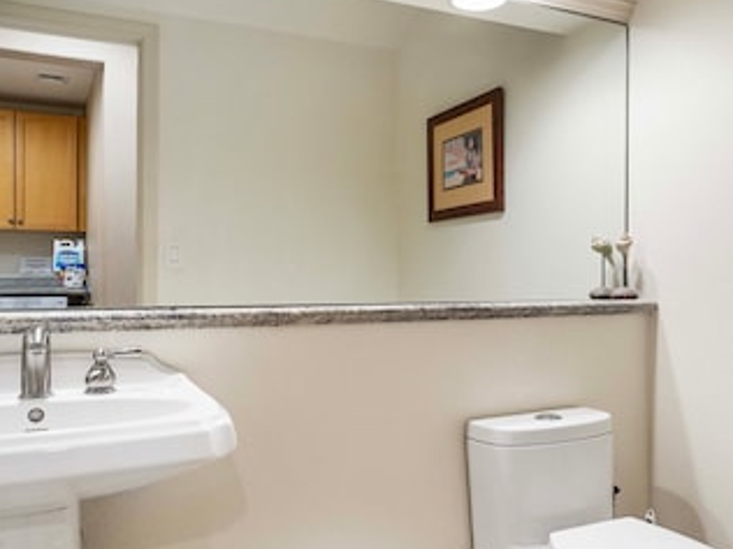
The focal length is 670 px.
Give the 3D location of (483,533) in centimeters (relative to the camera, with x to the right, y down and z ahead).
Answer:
(30, 66, 164)

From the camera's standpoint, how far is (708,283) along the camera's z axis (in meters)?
1.82

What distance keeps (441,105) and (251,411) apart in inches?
53.7

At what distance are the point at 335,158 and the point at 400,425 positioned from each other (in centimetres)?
101

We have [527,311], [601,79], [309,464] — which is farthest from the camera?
[601,79]

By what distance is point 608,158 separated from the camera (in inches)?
84.8

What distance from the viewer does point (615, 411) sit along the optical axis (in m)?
1.94

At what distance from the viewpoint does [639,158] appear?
206cm

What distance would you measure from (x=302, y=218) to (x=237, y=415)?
2.81 feet

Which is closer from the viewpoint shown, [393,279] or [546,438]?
[546,438]

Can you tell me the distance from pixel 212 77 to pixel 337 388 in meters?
1.05

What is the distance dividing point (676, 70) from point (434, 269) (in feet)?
3.10

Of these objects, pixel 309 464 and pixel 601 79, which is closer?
pixel 309 464

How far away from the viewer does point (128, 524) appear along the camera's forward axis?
1368 millimetres

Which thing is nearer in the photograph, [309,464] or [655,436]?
[309,464]

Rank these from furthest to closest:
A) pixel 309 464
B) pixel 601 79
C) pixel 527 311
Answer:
pixel 601 79, pixel 527 311, pixel 309 464

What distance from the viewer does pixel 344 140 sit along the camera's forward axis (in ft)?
7.50

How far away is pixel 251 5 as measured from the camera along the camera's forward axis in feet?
6.67

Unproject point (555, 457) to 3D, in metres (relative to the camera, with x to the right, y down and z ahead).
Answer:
(0.47, 0.46, 1.61)

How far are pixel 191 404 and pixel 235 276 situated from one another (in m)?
0.83

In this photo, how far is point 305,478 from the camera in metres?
1.52

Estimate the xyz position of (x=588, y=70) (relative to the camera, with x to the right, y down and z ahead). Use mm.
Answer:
(736, -668, 2204)

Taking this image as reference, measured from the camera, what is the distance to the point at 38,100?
174 centimetres
